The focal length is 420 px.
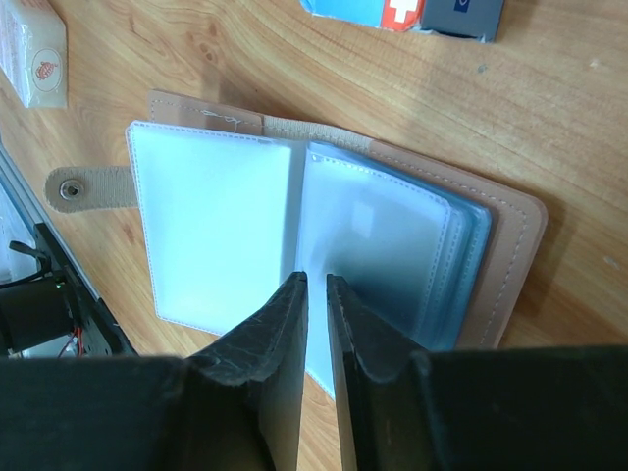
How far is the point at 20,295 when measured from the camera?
396 mm

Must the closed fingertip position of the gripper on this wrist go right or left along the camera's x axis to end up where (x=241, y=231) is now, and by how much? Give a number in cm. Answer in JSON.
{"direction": "left", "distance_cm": 2.5}

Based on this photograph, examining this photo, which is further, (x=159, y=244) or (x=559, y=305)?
(x=159, y=244)

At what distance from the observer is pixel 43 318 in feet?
1.31

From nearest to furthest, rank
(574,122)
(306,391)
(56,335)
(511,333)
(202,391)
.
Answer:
(202,391)
(574,122)
(511,333)
(306,391)
(56,335)

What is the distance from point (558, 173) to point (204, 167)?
0.11 meters

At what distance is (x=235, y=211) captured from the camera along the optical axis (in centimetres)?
15.6

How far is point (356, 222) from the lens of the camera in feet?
0.45

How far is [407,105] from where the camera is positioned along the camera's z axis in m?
0.12

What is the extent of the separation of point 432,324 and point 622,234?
0.05 m

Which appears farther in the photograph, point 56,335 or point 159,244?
point 56,335

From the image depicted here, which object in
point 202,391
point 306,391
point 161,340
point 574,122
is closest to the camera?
point 202,391

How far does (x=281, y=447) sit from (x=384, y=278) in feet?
0.24

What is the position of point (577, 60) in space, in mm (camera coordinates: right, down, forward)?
(59, -39, 92)

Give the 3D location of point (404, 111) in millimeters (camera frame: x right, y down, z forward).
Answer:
(27, -37, 126)

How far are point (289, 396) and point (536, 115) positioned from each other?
0.09m

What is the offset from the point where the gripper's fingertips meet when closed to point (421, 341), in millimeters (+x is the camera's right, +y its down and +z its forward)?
(35, 16, -21)

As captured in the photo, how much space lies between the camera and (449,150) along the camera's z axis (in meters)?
0.12

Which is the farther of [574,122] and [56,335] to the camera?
[56,335]

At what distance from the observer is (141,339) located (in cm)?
34.6

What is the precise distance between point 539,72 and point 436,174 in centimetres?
3.7

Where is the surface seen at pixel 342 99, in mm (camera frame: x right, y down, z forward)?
(10, -46, 142)

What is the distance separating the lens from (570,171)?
0.323ft

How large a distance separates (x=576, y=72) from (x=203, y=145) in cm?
11.3

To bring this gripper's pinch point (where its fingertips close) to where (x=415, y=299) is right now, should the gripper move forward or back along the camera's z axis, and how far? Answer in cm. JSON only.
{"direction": "back", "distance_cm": 2.2}

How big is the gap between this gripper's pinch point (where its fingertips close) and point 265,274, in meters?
0.02

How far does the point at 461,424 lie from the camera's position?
0.099ft
